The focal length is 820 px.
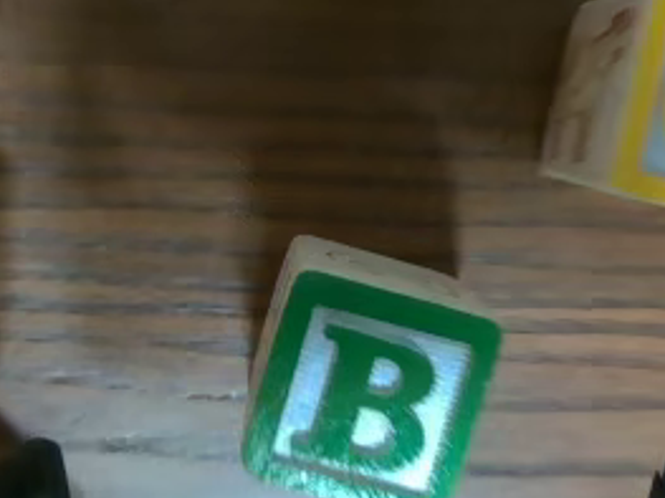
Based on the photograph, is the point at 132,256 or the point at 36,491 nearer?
the point at 36,491

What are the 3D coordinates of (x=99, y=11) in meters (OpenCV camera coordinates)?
(-0.038, -0.038, 0.131)

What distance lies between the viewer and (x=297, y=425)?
4.45 inches

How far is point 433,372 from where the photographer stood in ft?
0.370

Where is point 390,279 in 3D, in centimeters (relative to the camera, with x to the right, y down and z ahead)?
(0.8, 0.4, 11.8)

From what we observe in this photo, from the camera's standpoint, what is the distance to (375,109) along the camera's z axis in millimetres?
137

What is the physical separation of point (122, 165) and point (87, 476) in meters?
0.054

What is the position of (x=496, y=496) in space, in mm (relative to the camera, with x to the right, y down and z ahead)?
(30, 44, 150)

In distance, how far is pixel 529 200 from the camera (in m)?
0.141

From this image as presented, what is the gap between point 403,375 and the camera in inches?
4.43

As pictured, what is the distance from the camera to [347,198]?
0.139 metres

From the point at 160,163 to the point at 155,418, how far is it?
4.4 centimetres

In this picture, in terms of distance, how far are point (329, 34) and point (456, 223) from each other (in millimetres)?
39

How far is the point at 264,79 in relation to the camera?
13.5 centimetres

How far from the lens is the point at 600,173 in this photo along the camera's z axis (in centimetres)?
11.3

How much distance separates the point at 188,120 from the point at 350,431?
57mm

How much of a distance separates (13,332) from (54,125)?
35mm

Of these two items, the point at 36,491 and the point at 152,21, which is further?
the point at 152,21

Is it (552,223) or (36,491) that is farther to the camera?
(552,223)

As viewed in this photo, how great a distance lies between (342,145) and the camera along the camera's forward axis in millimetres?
137
